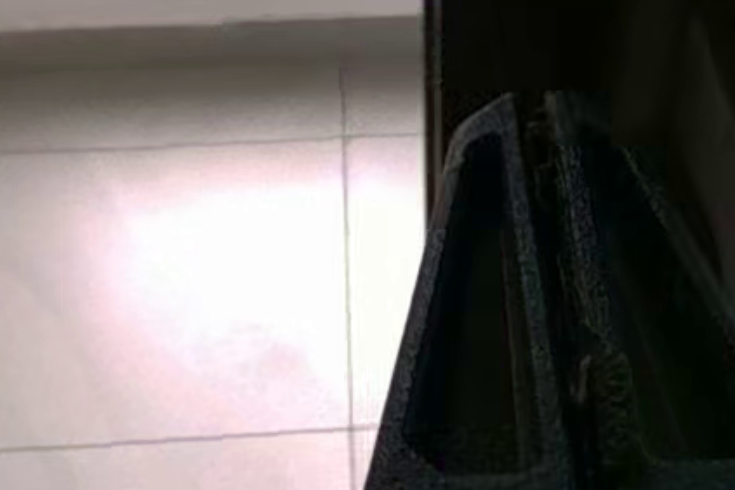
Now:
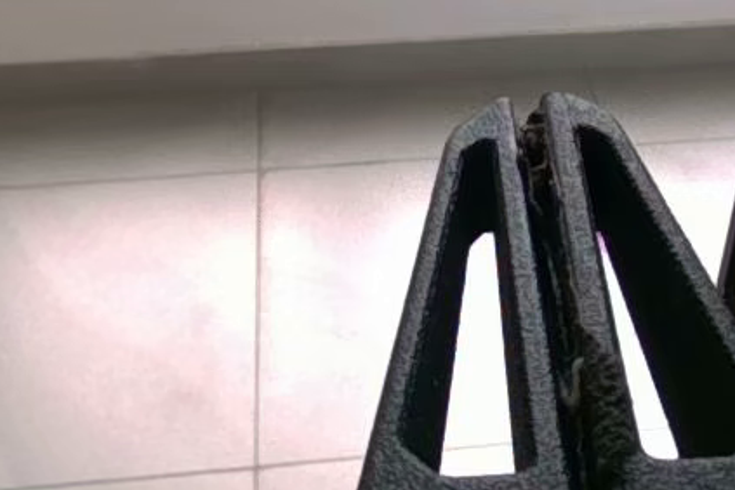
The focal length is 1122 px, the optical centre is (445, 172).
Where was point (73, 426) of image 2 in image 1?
[170, 383]
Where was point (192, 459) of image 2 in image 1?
[287, 418]
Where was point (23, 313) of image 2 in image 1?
[117, 273]
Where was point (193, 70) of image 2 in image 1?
[277, 38]
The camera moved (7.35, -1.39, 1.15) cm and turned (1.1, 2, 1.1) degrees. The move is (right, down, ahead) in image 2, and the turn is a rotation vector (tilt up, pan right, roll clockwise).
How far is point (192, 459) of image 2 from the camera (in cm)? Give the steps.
In image 1: (287, 418)
Lens distortion: small
Without the rotation = (287, 418) rotated by (-1.1, -2, -1.1) degrees = (251, 445)
Shift in x = 251 - 192 = 59 px
Pixels from centre = 251 - 445 = -194 px
Depth = (focal length * move right - pixels from centre * move ahead) / shift = (1122 * 7.35 - (-194) * 1.15) / 59 = (8246.7 - (-223.1)) / 59 = 8469.8 / 59 = 143.6 cm
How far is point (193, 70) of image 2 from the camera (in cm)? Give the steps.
In image 1: (277, 38)
Lens distortion: small
Without the rotation = (277, 38) rotated by (-1.1, -2, -1.1) degrees = (235, 63)
Shift in x = 235 - 193 = 42 px
Pixels from centre = 235 - 445 = -210 px
Depth = (focal length * move right - pixels from centre * move ahead) / shift = (1122 * 7.35 - (-210) * 1.15) / 42 = (8246.7 - (-241.5)) / 42 = 8488.2 / 42 = 202.1 cm
